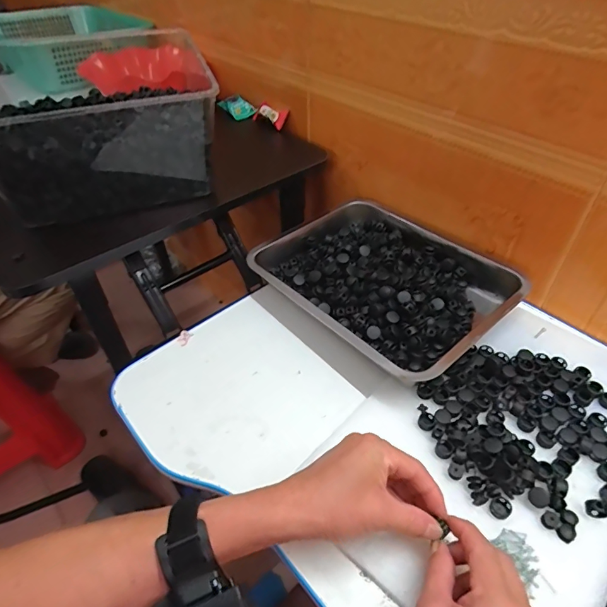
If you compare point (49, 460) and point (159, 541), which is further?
point (49, 460)

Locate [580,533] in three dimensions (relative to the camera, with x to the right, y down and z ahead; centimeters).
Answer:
(23.8, 19.8, 37.3)

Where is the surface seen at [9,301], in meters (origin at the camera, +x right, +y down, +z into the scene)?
(-0.563, -0.003, 0.832)

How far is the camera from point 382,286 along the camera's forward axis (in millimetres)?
544

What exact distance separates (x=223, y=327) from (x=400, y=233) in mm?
294

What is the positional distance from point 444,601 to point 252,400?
265mm

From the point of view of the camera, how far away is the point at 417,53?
1.766 ft

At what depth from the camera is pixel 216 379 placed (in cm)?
51.6

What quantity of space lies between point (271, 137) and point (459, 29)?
1.233ft

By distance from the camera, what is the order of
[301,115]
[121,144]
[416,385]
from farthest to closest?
[301,115] > [121,144] > [416,385]

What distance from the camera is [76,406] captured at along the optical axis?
1.191 metres

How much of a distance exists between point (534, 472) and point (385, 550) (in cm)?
15.4

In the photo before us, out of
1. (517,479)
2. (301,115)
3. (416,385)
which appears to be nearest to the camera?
(517,479)

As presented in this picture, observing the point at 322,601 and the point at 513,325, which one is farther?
the point at 513,325

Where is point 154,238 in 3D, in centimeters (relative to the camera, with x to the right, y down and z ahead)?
(-19.6, -8.6, 57.4)

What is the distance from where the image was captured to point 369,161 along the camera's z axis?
70.0cm

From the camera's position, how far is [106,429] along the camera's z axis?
1.195 m

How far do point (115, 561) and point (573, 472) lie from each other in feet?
1.305

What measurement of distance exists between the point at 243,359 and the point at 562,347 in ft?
1.252

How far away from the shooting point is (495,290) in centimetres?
58.5

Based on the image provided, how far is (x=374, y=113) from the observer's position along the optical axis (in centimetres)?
64.8

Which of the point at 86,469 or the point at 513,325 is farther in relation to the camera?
the point at 86,469

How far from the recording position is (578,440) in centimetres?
42.6
